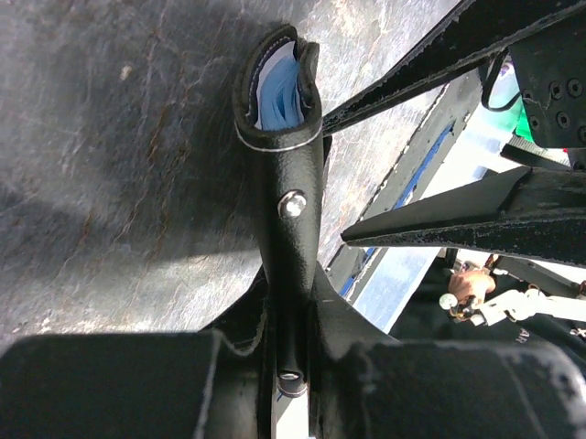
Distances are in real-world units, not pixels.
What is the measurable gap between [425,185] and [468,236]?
0.862 feet

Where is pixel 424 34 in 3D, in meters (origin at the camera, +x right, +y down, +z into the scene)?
(0.070, -0.104, 0.198)

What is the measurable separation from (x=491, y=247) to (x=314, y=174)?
2.53 inches

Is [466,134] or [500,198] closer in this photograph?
[500,198]

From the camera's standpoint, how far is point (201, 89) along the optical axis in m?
0.099

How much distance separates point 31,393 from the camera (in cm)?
3.0

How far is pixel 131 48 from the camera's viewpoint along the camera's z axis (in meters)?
0.079

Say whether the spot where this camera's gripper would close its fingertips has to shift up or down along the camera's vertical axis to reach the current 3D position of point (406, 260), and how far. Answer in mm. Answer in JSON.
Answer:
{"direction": "down", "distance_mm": 33}

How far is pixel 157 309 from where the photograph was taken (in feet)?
0.428

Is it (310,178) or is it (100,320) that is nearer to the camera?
(310,178)

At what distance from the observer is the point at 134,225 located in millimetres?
104

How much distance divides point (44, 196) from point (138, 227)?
2.8 centimetres

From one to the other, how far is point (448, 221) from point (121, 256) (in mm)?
99

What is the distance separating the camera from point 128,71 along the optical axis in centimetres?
8.1

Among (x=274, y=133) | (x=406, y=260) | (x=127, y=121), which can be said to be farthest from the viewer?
(x=406, y=260)

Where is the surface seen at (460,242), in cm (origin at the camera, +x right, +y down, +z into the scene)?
(5.0, 0.7, 11.0)

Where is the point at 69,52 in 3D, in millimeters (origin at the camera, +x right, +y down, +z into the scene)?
(-46, -33, 70)

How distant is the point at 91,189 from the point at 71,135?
15 millimetres

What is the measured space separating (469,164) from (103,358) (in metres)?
0.565

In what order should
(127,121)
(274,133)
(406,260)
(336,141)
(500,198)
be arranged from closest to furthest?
(274,133) → (127,121) → (500,198) → (336,141) → (406,260)

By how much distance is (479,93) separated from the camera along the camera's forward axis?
13.68 inches

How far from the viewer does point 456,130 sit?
0.345m

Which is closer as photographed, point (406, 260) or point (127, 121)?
point (127, 121)

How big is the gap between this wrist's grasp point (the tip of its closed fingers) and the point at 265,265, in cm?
6.4

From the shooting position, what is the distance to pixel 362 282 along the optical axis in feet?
1.126

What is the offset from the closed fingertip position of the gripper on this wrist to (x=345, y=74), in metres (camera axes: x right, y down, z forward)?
(0.022, -0.082, 0.004)

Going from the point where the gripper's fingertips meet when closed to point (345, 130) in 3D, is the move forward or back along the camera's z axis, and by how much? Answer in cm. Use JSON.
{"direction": "forward", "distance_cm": 3.0}
